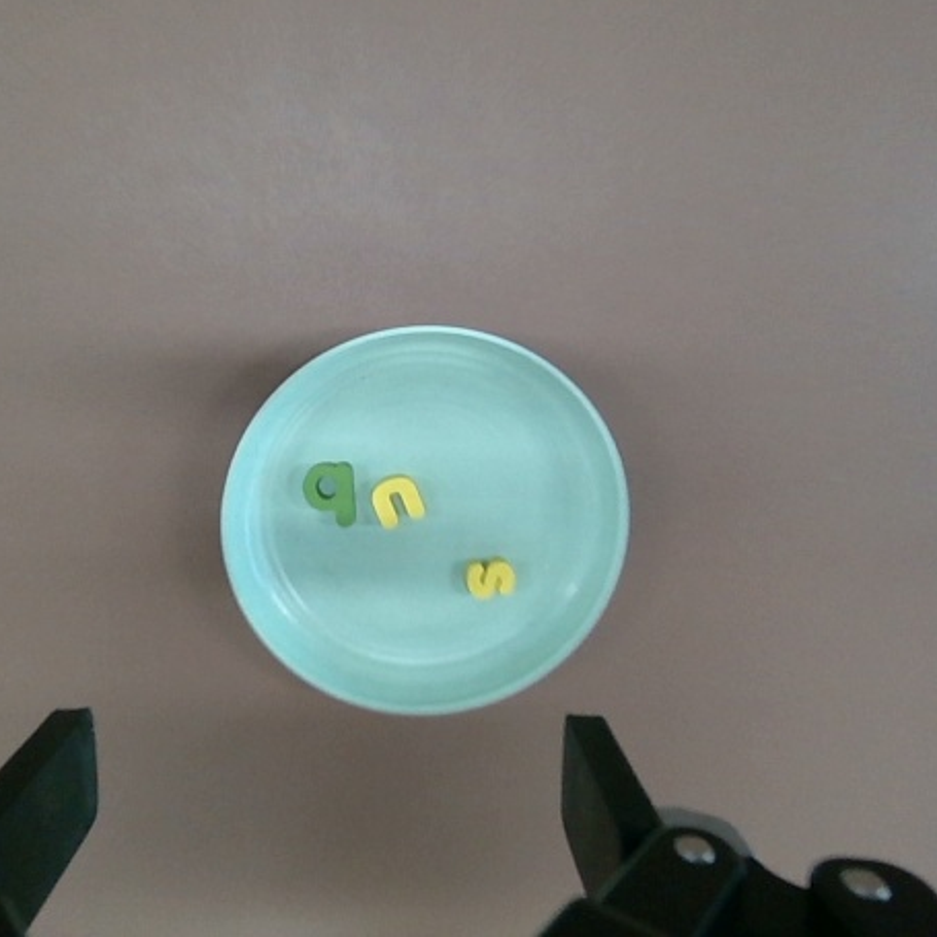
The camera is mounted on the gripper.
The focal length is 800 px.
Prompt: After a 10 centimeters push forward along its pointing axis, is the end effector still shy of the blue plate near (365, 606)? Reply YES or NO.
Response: YES

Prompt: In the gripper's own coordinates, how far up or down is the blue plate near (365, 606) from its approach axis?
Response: 5.3 centimeters down

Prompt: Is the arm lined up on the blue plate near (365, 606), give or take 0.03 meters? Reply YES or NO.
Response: NO

